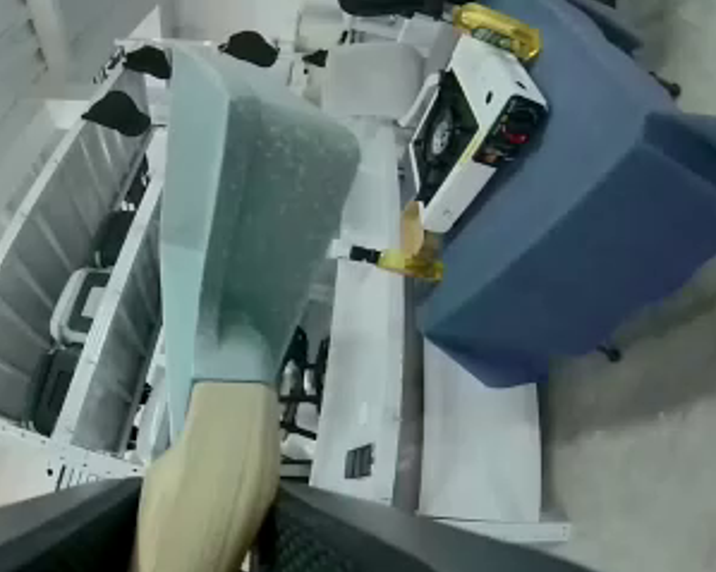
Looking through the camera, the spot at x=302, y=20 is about 4.37 meters away.
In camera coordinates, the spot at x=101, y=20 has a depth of 2.36 meters.
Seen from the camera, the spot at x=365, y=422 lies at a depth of 0.98 meters.
